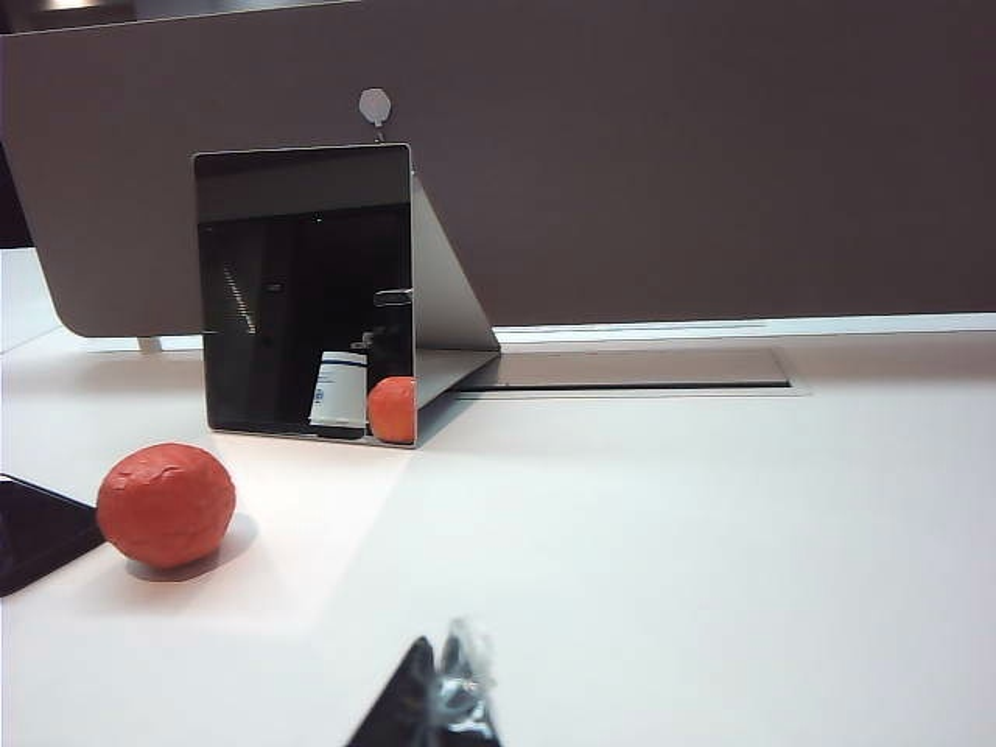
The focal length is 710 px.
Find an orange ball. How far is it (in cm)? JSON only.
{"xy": [167, 497], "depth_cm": 40.3}
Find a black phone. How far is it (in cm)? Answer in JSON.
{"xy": [47, 529], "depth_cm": 46.0}
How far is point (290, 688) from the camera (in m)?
0.335
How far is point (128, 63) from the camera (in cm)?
69.8
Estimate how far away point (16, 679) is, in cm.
35.2
